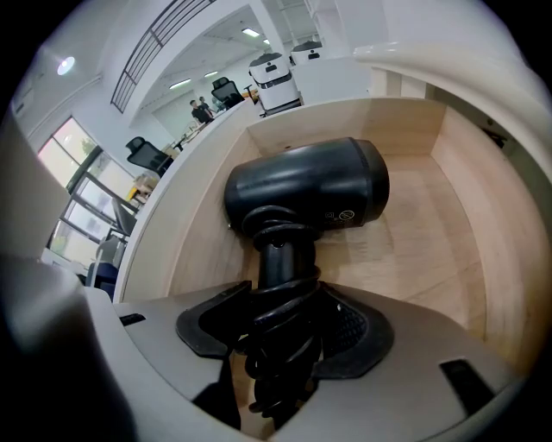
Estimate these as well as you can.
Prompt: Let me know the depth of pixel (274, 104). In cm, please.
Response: around 163.9cm

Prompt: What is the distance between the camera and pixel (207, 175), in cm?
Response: around 9.5cm

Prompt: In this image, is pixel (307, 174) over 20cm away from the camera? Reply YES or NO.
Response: NO

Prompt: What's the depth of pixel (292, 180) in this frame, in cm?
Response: around 8.7cm

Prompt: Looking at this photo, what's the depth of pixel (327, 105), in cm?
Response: around 10.5cm

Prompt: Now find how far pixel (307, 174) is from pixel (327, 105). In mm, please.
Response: around 95mm

